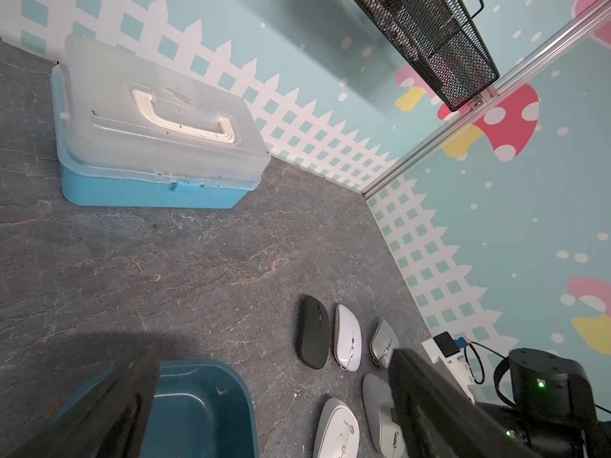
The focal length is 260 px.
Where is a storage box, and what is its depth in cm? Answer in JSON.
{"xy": [161, 142], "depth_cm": 28.8}
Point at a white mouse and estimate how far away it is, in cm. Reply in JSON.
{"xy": [348, 340], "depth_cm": 44.9}
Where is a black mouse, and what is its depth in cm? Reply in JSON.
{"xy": [315, 330], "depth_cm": 41.5}
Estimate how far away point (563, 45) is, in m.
0.629
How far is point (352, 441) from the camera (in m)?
0.344
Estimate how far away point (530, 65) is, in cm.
66.9
